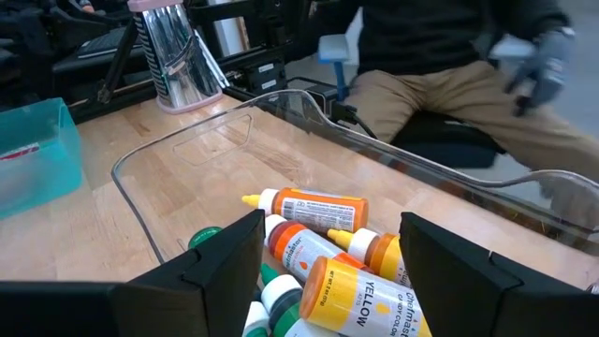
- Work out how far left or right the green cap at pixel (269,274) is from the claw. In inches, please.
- 1.4in left, roughly.
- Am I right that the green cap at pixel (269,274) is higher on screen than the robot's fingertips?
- No.
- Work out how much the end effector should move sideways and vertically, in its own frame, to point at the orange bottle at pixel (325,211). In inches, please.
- Move 0.4in right and 2.6in down.
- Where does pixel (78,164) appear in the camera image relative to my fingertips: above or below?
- In the camera image, pixel (78,164) is above the fingertips.
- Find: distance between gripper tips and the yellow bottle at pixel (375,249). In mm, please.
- 131mm away.
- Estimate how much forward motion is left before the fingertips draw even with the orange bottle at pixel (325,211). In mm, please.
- Looks like 140mm.
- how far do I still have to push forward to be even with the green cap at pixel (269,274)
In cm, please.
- The green cap at pixel (269,274) is 9.9cm ahead.
